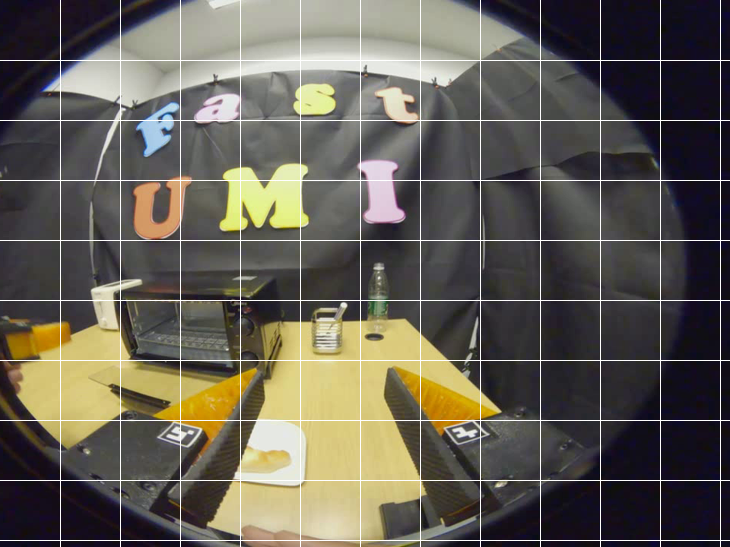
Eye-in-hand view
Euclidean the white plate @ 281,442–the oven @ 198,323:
19.0 inches.
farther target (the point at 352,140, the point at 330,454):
The point at 352,140.
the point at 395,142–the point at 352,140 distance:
7.5 inches.
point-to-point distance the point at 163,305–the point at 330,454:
22.5 inches.
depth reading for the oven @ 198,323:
21.6 inches.
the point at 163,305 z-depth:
18.4 inches.
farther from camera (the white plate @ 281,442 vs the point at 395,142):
The point at 395,142.
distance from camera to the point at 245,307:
15.1 inches.
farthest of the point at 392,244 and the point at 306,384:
The point at 392,244.
